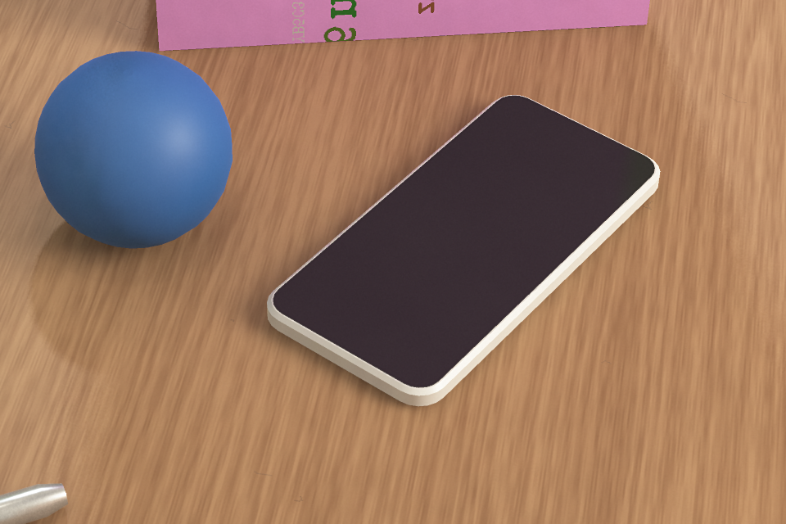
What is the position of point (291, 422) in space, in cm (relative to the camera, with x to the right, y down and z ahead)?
(-3.2, 5.1, 70.7)

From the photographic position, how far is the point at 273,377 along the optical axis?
721 mm

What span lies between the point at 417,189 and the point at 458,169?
18 mm

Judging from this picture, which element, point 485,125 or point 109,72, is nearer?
point 109,72

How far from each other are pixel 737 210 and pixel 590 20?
0.113m

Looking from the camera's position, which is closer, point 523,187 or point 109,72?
point 109,72

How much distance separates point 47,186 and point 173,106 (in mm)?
52

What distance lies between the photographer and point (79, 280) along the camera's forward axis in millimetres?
751

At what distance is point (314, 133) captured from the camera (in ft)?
2.656

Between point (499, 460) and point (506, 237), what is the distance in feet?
0.310

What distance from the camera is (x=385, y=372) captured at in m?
0.712

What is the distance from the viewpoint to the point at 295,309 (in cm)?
73.2

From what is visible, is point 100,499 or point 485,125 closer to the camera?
point 100,499

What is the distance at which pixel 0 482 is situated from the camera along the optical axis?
686mm

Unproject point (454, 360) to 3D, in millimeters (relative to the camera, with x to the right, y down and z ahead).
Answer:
(20, 32, 717)

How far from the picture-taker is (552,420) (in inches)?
27.95

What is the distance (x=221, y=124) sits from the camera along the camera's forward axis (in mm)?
739
